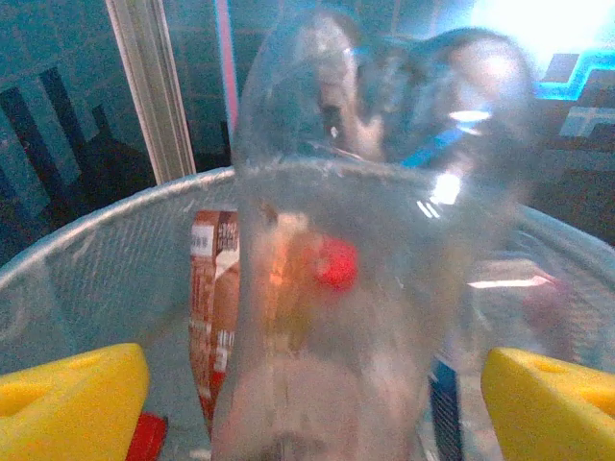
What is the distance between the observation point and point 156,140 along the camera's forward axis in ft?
1.421

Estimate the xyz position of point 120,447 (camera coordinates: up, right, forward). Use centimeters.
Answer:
(-4.9, -4.2, 8.3)

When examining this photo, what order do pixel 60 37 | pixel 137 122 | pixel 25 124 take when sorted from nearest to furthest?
pixel 25 124 < pixel 60 37 < pixel 137 122

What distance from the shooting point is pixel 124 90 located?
0.379 m

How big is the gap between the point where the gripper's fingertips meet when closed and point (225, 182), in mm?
137

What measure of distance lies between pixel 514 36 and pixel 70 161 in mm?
428

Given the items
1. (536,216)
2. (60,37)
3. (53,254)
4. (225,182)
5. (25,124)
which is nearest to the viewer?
(53,254)

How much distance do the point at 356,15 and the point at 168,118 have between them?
0.234 m

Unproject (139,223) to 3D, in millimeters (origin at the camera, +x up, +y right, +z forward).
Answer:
(3, -85, 190)

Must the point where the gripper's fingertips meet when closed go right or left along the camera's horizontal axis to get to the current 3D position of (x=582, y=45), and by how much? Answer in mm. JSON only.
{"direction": "right", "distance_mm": 269}

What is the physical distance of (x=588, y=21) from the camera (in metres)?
0.350

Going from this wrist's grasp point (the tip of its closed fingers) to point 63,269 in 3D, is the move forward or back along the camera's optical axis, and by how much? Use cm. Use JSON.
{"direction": "forward", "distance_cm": 7.1}

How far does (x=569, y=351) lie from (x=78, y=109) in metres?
0.382

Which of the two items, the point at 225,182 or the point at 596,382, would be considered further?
the point at 225,182

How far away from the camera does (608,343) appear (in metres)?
0.160

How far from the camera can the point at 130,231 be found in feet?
0.615

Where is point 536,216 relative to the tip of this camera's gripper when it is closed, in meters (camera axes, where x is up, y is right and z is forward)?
(0.041, 0.108, 0.084)

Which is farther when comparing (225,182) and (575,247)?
(225,182)

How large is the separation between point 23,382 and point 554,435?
0.326 ft

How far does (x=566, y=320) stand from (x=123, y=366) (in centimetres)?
18.1

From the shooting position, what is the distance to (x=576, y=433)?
6.2 cm

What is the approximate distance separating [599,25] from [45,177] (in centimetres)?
50.7

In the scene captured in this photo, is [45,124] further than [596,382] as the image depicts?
Yes

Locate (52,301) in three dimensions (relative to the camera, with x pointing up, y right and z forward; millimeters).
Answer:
(-31, -112, 162)

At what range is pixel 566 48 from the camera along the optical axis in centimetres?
36.5

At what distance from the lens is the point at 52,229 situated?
29.8cm

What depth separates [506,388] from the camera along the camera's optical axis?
8.2 centimetres
